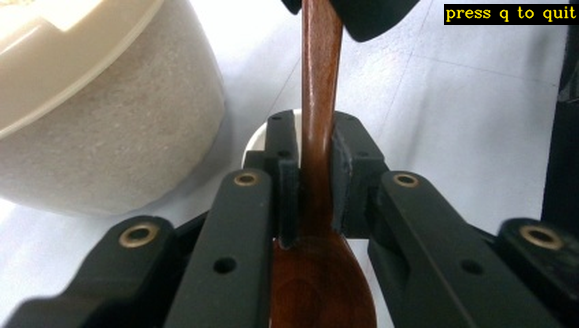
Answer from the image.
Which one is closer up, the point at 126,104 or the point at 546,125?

the point at 126,104

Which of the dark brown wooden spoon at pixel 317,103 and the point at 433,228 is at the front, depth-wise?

the point at 433,228

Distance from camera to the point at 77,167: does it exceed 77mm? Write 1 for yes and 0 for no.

1

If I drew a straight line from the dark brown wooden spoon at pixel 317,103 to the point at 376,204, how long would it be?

about 33mm

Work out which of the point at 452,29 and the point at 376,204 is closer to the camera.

the point at 376,204

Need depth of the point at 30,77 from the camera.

about 98mm

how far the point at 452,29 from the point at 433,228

about 266mm

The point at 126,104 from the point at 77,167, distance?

about 43mm

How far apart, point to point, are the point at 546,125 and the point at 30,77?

about 291mm

